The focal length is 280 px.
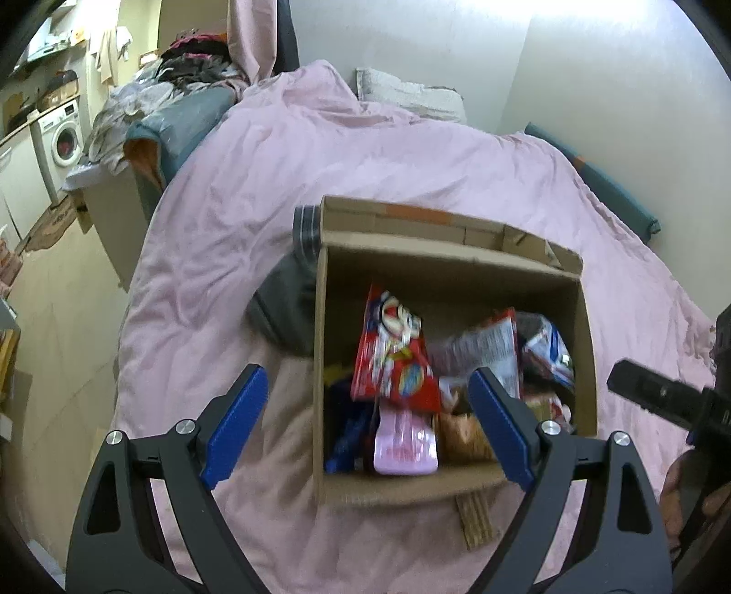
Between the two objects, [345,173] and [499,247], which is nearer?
[499,247]

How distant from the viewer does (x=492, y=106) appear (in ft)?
4.475

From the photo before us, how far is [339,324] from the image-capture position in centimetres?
28.6

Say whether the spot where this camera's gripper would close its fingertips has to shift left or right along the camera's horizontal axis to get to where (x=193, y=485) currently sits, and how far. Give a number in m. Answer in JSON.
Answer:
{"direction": "left", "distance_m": 0.041}

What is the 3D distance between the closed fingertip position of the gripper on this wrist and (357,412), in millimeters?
109

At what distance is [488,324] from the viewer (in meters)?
0.241

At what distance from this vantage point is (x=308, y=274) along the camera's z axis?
33.0 centimetres

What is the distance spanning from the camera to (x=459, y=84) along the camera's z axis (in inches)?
49.17

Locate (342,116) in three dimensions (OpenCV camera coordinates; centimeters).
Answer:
(-7.6, -55.8, 76.0)

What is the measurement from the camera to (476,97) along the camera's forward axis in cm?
131.4

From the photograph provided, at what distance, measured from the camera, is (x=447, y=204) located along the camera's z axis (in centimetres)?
57.1

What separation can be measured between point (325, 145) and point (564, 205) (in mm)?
765

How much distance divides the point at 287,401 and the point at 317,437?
0.378ft

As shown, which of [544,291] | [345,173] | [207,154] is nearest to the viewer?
[544,291]

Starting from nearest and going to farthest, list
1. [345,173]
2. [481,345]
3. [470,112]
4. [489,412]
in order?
1. [489,412]
2. [481,345]
3. [345,173]
4. [470,112]

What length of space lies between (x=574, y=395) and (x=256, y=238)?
47.2 centimetres

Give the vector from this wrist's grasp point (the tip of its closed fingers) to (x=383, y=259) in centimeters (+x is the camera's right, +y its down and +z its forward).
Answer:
(1.3, -6.1, 8.8)

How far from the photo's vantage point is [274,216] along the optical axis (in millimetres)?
424

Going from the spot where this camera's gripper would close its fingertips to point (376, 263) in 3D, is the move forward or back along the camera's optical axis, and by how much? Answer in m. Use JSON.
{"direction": "forward", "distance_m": 0.096}

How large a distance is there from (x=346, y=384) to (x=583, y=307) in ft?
0.862

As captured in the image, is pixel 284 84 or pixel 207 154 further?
pixel 284 84

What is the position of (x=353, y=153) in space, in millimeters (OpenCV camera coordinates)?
(-35, -371, 683)

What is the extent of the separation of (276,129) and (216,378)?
55.0cm

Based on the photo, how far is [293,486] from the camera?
201 millimetres

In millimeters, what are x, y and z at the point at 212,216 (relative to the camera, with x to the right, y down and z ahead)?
(-218, -108, 344)

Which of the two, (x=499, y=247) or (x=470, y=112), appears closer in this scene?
(x=499, y=247)

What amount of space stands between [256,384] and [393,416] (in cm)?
14.8
